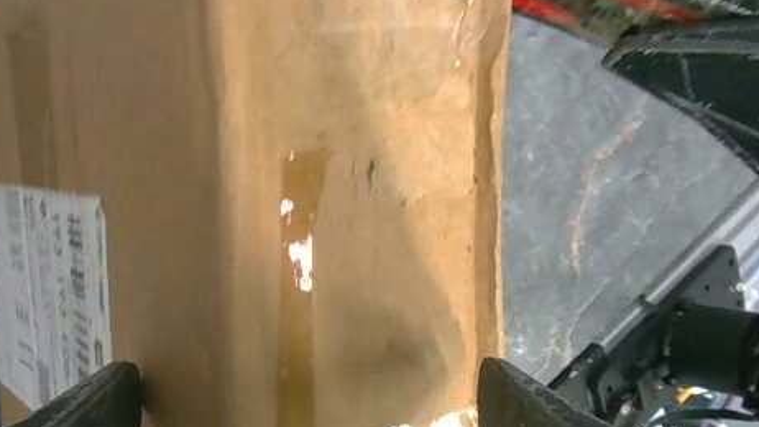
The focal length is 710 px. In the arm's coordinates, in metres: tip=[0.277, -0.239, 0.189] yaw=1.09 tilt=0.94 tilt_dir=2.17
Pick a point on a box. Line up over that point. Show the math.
Box: pixel (239, 48)
Spot straight below the gripper: (306, 369)
Offset right in the image ≈ -0.023 m
Offset up in the image ≈ 0.060 m
Image right, in the arm's axes = (cos(yaw), sin(yaw)) = (cos(1.09), sin(1.09)) = (0.462, 0.887)
Image up, in the arm's axes = (-sin(yaw), cos(yaw)) = (-0.887, 0.462)
Move = offset right · image right + offset up · image up = -0.023 · (0.462, 0.887) + 0.060 · (-0.887, 0.462) = (-0.064, 0.007) m
Target = tip + move = (0.277, -0.239) + (-0.064, 0.007) = (0.213, -0.232) m
Distance to move = √((-0.064)² + 0.007²) = 0.064 m
Lined up before the move (within 0.02 m)? 0.064 ≥ 0.02, so no
